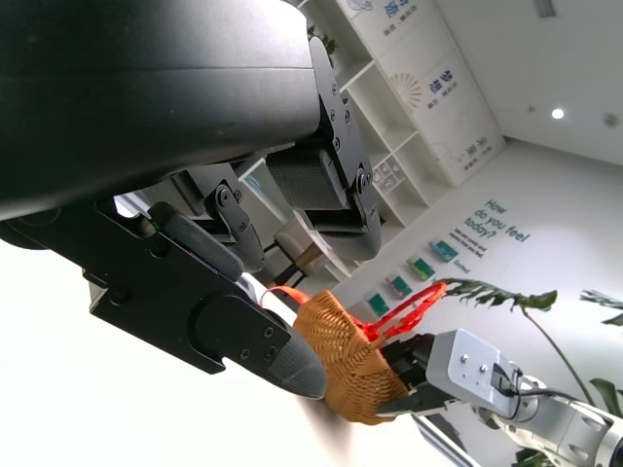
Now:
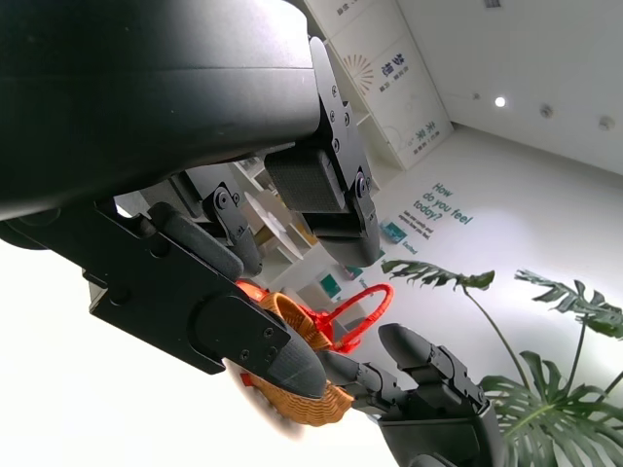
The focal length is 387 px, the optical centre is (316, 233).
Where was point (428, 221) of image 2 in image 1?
[481, 239]
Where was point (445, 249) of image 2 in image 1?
[500, 268]
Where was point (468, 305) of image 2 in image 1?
[527, 327]
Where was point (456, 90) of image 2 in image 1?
[508, 104]
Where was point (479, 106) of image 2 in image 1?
[534, 119]
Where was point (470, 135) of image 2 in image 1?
[525, 150]
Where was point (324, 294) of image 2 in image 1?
[372, 313]
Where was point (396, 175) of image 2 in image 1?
[446, 192]
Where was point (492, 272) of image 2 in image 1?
[554, 292]
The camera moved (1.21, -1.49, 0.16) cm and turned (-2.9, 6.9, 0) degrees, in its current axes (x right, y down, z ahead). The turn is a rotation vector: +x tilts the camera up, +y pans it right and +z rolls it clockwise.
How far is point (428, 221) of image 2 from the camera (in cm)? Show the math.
Same point in image 1: (481, 239)
Lens distortion: small
Without the rotation = (481, 239) rotated by (2.9, -6.9, 0) degrees = (428, 220)
Disparity in y = 220 - 221 = -1 px, too small to triangulate
Depth by eye ~ 361.1 cm
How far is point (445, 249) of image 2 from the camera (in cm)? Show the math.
Same point in image 1: (500, 268)
Lens distortion: small
Without the rotation = (500, 268) rotated by (2.9, -6.9, 0) degrees = (445, 247)
Disparity in y = 247 - 249 = -2 px, too small to triangulate
Depth by eye ~ 332.5 cm
